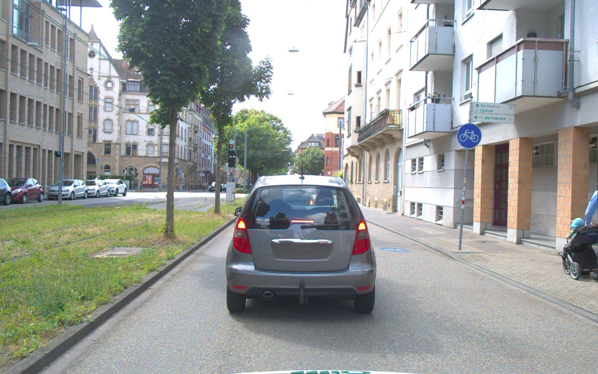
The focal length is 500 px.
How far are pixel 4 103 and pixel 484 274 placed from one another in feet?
120

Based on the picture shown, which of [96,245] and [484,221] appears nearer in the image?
[96,245]

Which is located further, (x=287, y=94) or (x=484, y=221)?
(x=287, y=94)

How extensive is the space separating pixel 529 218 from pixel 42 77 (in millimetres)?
38515

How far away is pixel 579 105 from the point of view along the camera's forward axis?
11095mm

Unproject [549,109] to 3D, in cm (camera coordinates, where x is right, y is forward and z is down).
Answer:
(606, 1238, -174)

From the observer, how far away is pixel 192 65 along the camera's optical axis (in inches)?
442

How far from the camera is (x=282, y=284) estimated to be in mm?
5461

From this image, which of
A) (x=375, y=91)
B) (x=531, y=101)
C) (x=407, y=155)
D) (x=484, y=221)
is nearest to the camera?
(x=531, y=101)

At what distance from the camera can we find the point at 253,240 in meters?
5.55

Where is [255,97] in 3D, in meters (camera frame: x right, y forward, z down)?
(-2.01, 21.08, -3.47)

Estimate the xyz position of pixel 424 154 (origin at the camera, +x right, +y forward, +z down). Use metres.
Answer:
(5.57, 23.20, -1.31)

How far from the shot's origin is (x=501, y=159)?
18.7 meters

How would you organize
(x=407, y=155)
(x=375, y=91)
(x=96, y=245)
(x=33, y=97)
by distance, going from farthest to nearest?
1. (x=33, y=97)
2. (x=375, y=91)
3. (x=407, y=155)
4. (x=96, y=245)

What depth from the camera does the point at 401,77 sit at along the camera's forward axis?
28053 mm

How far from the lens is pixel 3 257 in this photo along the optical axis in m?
8.98

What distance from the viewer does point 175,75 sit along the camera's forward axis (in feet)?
36.5

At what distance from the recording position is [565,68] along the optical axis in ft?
37.8

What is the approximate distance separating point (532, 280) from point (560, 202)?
3.87m

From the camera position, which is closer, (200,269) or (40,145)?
(200,269)

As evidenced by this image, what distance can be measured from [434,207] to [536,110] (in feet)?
29.1

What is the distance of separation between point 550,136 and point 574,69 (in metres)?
3.96

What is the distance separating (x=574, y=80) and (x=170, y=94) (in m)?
9.06
